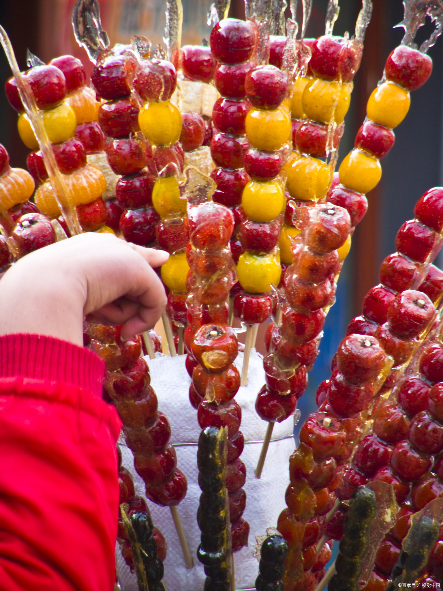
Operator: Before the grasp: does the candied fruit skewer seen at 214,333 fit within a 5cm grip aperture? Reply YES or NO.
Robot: YES
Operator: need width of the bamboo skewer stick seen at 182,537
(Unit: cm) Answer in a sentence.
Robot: The real width of the bamboo skewer stick seen at 182,537 is roughly 0.4cm.
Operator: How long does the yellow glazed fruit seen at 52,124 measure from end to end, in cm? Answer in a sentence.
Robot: The real-world length of the yellow glazed fruit seen at 52,124 comes to approximately 3.4cm.
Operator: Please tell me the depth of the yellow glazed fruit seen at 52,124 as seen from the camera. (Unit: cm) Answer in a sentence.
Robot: From the look of it, the yellow glazed fruit seen at 52,124 is 49.5cm from the camera.
